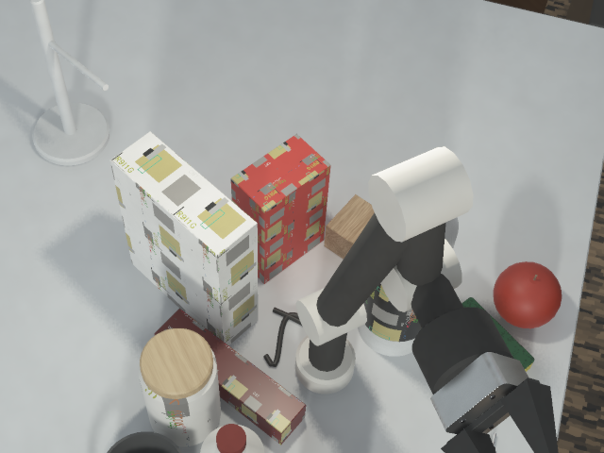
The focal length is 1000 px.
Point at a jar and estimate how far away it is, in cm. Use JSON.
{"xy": [180, 386], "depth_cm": 102.7}
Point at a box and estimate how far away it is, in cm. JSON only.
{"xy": [284, 203], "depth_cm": 114.7}
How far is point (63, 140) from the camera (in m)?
1.362
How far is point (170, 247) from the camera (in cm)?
112.3
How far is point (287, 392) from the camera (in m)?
1.146
